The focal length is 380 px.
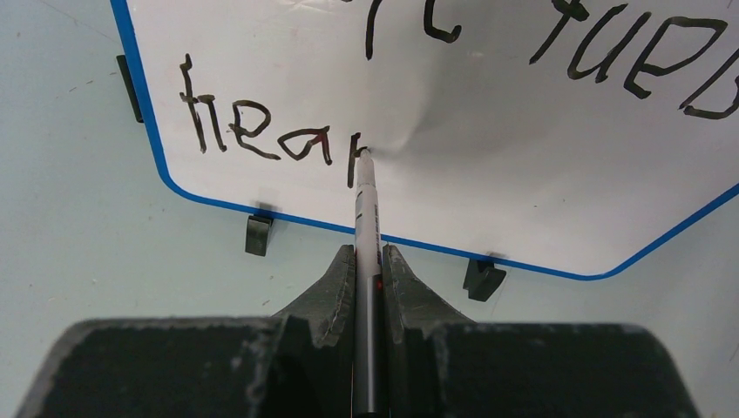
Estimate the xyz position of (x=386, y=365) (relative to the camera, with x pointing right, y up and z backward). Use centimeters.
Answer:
(0.4, -3.9, -9.4)

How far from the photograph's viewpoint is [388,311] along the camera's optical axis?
102 millimetres

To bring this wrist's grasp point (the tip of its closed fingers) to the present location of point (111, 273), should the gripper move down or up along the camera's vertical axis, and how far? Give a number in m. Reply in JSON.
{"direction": "down", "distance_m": 0.024}

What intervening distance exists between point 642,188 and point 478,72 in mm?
115

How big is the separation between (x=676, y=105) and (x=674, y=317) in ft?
0.726

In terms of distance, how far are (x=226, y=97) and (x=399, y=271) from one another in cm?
11.9

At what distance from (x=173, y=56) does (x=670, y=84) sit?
8.13 inches

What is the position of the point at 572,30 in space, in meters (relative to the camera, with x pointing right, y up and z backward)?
(0.074, 0.067, -0.138)

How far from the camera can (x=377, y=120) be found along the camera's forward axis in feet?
0.578

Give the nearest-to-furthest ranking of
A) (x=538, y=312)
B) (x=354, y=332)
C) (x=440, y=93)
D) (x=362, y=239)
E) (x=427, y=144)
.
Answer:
(x=354, y=332) < (x=362, y=239) < (x=440, y=93) < (x=427, y=144) < (x=538, y=312)

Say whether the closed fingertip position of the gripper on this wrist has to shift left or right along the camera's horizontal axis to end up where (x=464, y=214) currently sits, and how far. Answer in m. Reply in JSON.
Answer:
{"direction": "right", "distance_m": 0.055}

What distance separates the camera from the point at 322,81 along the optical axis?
16.3cm

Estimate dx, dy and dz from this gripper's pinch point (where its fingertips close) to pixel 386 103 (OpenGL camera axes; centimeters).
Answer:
(0.7, 6.5, -1.9)

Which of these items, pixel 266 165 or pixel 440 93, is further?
pixel 266 165

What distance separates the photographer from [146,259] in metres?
0.246

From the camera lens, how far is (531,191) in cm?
20.2

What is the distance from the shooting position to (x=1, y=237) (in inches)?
9.27

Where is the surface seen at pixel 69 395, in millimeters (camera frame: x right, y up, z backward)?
(-25, -15, -30)

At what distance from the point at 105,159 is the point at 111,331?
10.27 inches

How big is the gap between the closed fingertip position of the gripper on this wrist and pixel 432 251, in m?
0.128

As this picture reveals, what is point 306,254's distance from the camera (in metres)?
0.259

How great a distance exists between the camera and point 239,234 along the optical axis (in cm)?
25.3

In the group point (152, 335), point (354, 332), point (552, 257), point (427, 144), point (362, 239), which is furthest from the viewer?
point (552, 257)

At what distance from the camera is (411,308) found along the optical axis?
85 millimetres

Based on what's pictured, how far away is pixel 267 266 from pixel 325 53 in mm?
154

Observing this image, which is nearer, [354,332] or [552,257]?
[354,332]

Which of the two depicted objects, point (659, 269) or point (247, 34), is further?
point (659, 269)
